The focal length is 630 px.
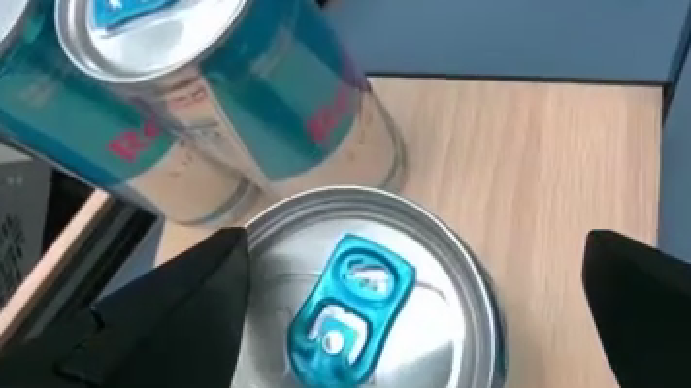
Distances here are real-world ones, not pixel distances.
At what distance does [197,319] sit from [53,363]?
0.83 inches

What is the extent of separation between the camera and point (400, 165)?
0.792 feet

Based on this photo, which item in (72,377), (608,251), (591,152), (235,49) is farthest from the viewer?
(591,152)

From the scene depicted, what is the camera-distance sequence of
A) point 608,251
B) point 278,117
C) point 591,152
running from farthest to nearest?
point 591,152 → point 278,117 → point 608,251

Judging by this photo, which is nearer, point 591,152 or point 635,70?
point 591,152

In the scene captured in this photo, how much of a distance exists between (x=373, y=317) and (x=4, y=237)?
0.749 metres

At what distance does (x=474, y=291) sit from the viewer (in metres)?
0.103

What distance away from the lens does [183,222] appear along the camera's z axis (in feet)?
0.836

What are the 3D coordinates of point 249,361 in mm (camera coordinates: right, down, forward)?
(-16, 29, 110)

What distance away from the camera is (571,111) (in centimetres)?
23.4

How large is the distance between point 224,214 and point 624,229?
151mm

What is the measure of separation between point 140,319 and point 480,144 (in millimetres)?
186

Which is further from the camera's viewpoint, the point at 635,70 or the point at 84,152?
the point at 635,70

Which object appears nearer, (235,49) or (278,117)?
(235,49)

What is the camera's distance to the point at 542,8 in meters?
0.295

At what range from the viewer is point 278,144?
175mm

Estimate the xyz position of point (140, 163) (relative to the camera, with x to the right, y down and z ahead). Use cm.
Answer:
(-6.7, -1.0, 20.7)

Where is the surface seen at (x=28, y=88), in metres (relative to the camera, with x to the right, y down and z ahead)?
(-0.081, -0.027, 0.160)

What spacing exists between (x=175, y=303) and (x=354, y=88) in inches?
4.75

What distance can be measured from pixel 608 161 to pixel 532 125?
0.030 m

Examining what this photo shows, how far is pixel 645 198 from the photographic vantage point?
0.218m

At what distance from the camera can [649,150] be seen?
22.3 cm

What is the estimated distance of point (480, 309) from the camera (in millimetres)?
102
